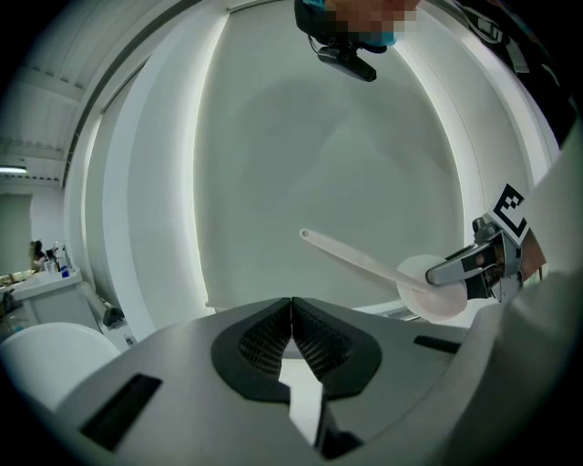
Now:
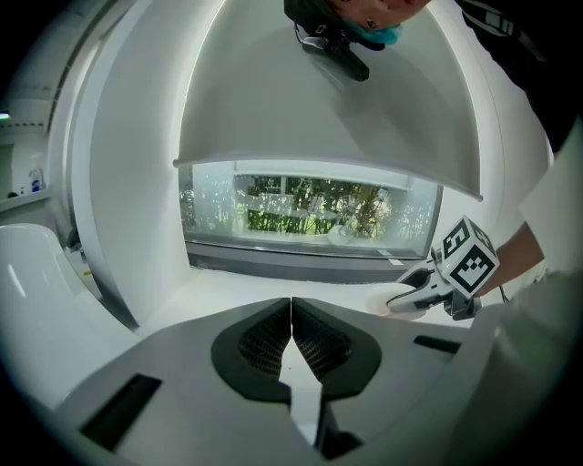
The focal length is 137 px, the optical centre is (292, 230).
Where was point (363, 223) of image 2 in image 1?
hidden
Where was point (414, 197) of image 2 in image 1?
hidden
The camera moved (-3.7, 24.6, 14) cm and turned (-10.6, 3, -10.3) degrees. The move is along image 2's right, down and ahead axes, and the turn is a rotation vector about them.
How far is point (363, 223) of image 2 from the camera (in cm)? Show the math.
Match in image 1: hidden, so can't triangulate
Depth: about 54.0 cm
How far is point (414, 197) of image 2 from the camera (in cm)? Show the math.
Match in image 1: hidden, so can't triangulate
Depth: about 49.6 cm
